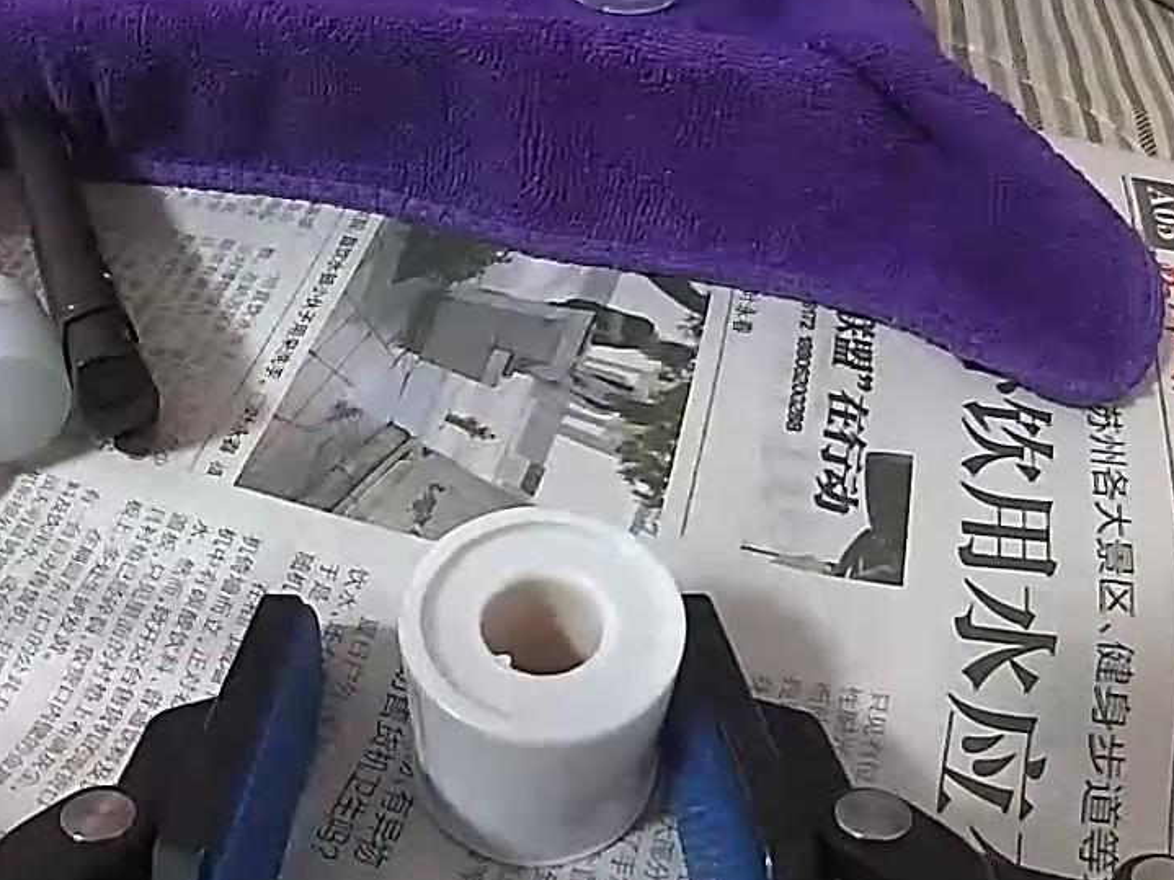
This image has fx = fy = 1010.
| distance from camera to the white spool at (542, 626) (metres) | 0.10 |
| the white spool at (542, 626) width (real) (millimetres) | 25 |
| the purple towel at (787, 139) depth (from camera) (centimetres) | 15 |
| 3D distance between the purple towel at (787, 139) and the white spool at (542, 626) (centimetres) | 9 |
